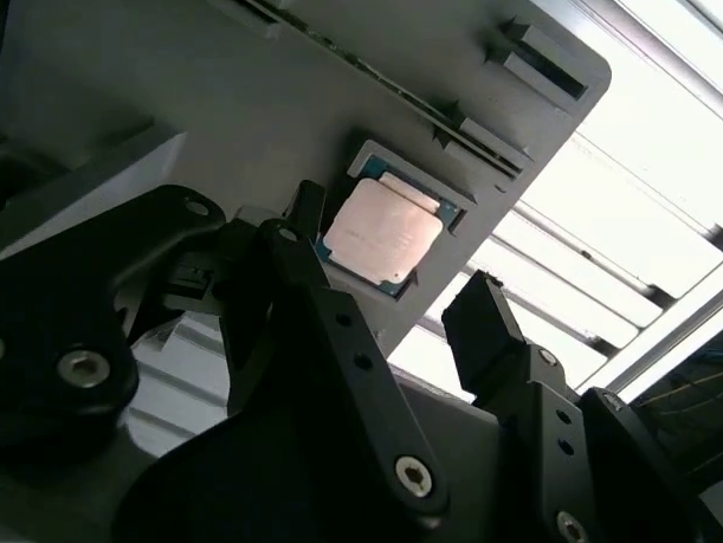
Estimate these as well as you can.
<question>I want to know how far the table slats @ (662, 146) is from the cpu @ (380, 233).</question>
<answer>0.132m</answer>
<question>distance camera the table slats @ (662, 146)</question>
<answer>0.206m</answer>
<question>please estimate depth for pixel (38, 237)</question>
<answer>0.121m</answer>
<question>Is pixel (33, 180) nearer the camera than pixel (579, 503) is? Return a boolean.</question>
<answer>false</answer>
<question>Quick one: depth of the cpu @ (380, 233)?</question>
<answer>0.207m</answer>
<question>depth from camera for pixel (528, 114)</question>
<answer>0.194m</answer>
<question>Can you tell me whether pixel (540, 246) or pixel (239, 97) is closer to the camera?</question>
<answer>pixel (239, 97)</answer>
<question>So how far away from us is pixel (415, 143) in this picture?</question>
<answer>0.202m</answer>
